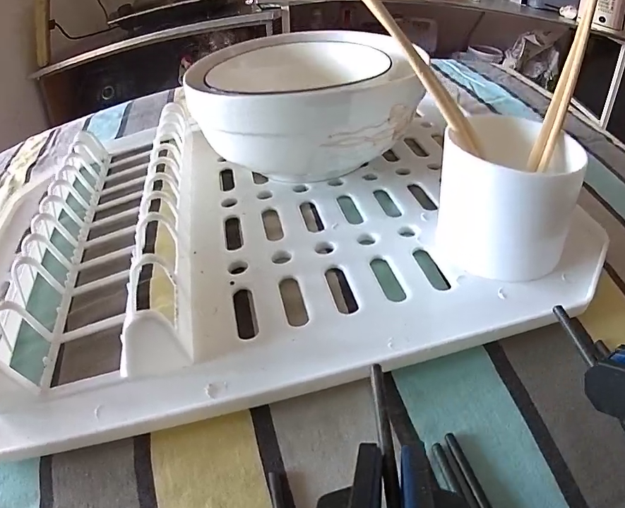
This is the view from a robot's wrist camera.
Is the point at (122, 232) located more distant from the camera compared to the point at (13, 343)?
Answer: yes
Which is nearer to us in this shot, the point at (593, 461) or the point at (142, 277)? Answer in a sentence.
Answer: Pretty sure it's the point at (593, 461).
Where along the depth axis is the point at (348, 338), counting from the camera (centimetres)? Answer in a sentence.
Answer: I'd estimate 17.4 cm.
Measure the straight-line distance from the point at (142, 277) to the point at (13, 343). Measure in centimetres. Tell me briefly.
Answer: About 8.3 cm apart.
Distance of the point at (561, 134) from camera < 10 cm?
Answer: no
